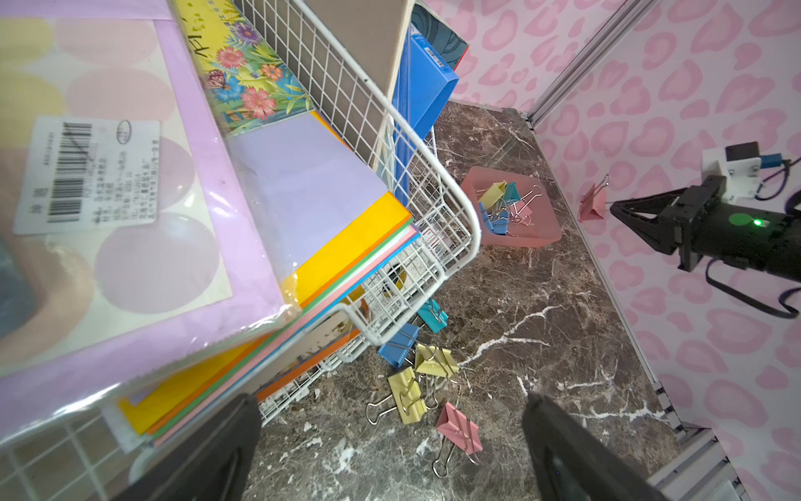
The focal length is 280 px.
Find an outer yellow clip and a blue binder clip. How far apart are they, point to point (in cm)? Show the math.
Outer yellow clip: pixel (407, 393), depth ≈ 31.1 cm
Blue binder clip: pixel (393, 352), depth ≈ 34.1 cm
Difference across the image ≈ 3.6 cm
Depth difference = 34.1 − 31.1 = 3.0 cm
Total distance = √(difference across the image² + depth difference²) = √(3.6² + 3.0²) = 4.7 cm
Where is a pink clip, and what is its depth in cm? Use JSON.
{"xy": [460, 430], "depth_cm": 32.0}
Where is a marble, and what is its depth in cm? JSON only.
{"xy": [535, 332], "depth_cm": 45.0}
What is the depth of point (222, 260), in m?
0.112
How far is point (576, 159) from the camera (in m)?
0.704
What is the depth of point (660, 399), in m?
0.518
